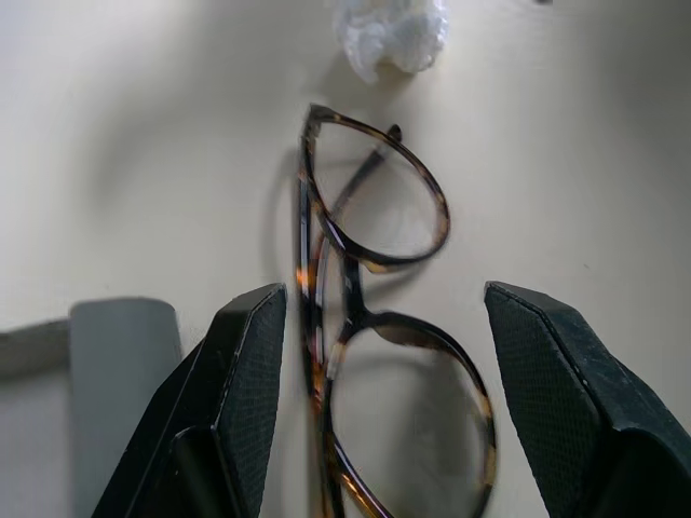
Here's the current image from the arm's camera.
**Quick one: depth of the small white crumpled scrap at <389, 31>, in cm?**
15.2 cm

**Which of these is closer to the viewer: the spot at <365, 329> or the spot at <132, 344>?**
The spot at <132, 344>

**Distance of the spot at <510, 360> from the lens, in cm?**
9.3 cm

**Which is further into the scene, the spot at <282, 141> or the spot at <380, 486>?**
The spot at <282, 141>

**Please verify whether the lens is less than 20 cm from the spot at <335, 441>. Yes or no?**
Yes

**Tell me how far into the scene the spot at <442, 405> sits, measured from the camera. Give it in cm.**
11.2 cm

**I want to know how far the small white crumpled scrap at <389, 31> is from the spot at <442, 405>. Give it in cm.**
12.8 cm

